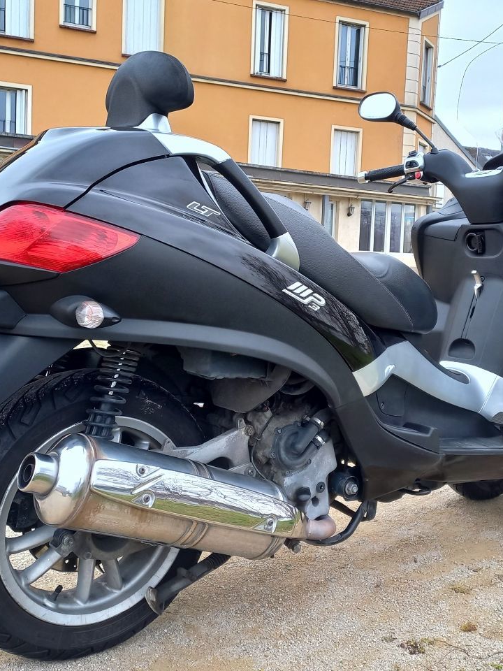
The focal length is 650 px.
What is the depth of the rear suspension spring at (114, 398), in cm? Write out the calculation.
Edge pixels: (124, 346), (96, 437)
Real span: about 16.0 cm
Span in the image = sqrt((124 - 96)^2 + (437 - 346)^2) = 95 px
Distance = focal length * real span / span in the image = 650 * 16.0 / 95 = 109.5 cm
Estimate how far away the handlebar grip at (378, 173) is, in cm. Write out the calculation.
Edge pixels: (357, 179), (404, 170)
Real span: about 15.1 cm
Span in the image = sqrt((404 - 357)^2 + (179 - 170)^2) = 48 px
Distance = focal length * real span / span in the image = 650 * 15.1 / 48 = 204.5 cm
